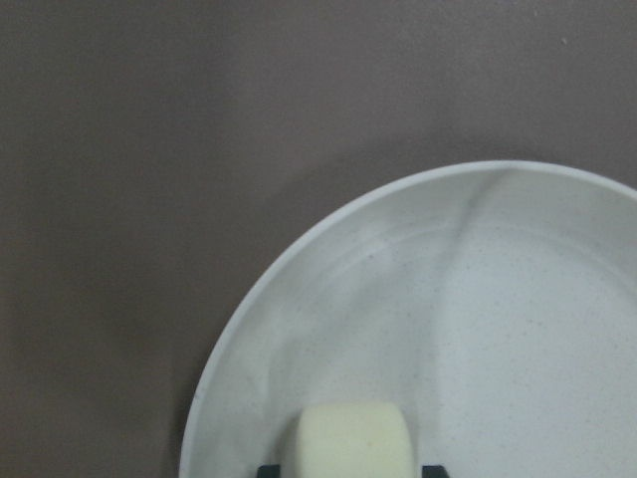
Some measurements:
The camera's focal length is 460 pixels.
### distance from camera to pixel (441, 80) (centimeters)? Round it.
17 cm

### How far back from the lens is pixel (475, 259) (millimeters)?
164 mm

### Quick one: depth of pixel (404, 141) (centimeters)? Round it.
17 cm

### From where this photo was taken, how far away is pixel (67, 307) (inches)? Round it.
6 in

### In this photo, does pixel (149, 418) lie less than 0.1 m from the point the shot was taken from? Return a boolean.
false

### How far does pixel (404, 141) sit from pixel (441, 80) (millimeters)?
27 mm

